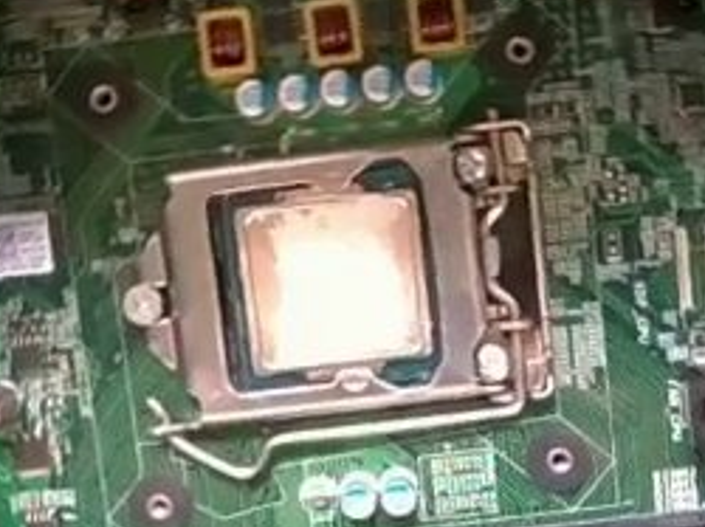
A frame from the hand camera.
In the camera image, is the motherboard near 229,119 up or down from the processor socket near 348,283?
Up
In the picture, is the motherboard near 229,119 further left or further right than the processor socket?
Left
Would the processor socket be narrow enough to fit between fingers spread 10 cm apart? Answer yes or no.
Yes
